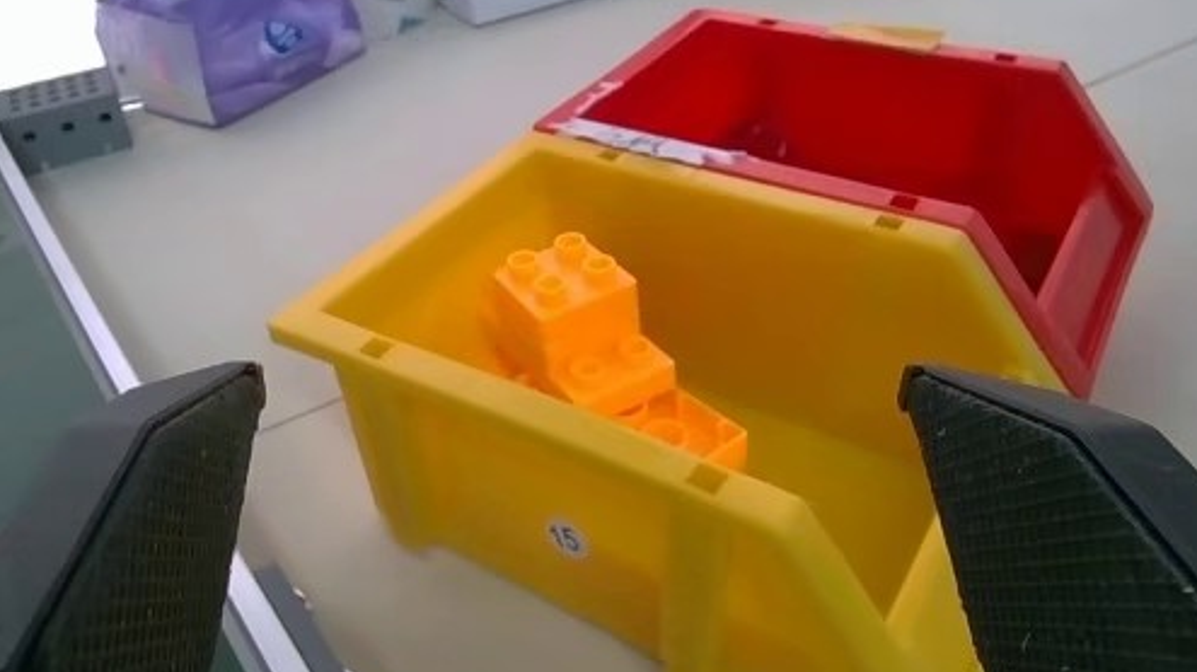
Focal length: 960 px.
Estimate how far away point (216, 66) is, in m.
0.513
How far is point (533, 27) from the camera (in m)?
0.599
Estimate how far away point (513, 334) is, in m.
0.277
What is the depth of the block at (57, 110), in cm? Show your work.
Actual size ≈ 4.6 cm
Endpoints: (49, 80), (72, 161)
Size in the image = √((72 - 49)² + (161 - 80)²) = 84 px
Depth = focal length · actual size / size in the image = 960 · 4.6 / 84 = 52.6 cm
